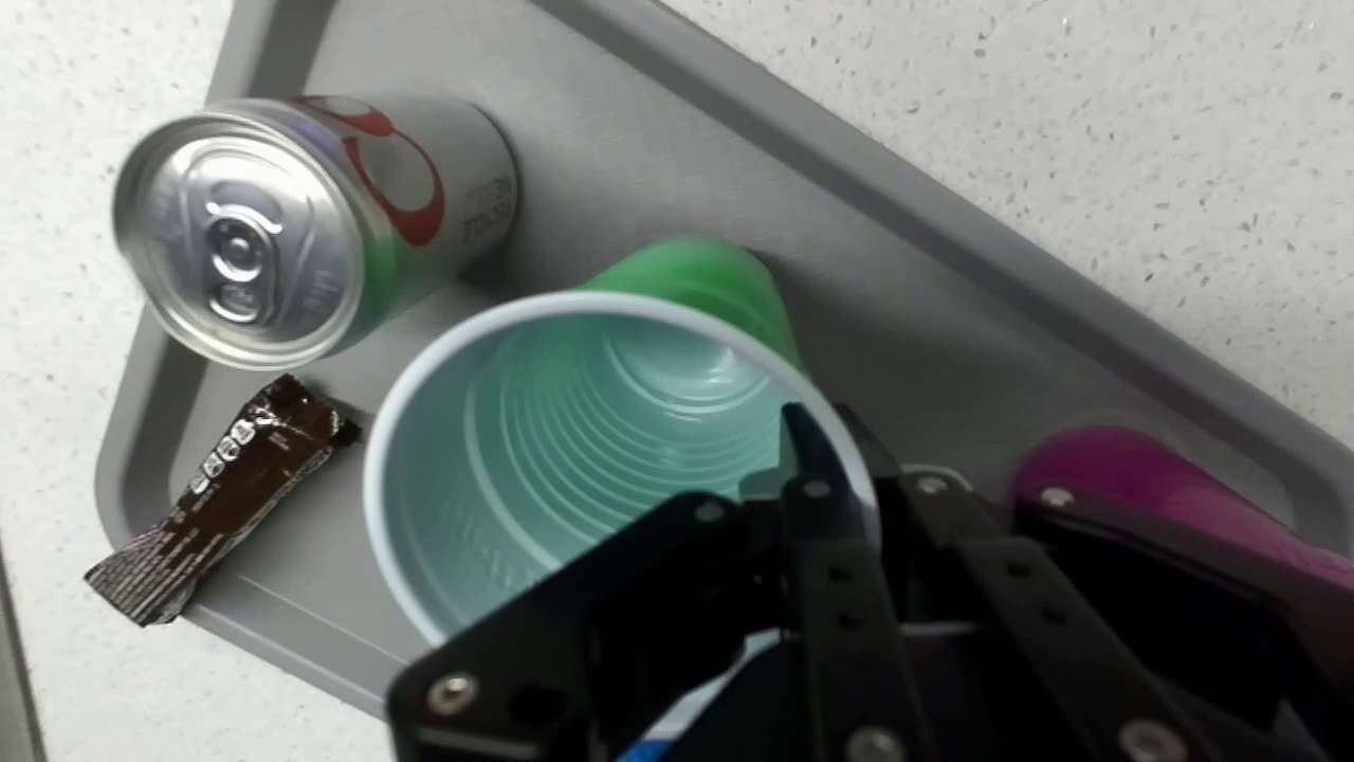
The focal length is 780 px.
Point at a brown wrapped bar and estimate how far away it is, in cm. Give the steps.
Pixel: (223, 497)
Edge pixels: (114, 607), (324, 398)
Apparent size = sqrt((324 - 114)^2 + (607 - 398)^2) = 296 px
Actual size ≈ 11.6 cm
Distance = focal length * actual size / apparent size = 780 * 11.6 / 296 = 30.6 cm
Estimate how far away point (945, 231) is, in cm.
24.1
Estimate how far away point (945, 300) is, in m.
0.26
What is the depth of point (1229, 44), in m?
0.22
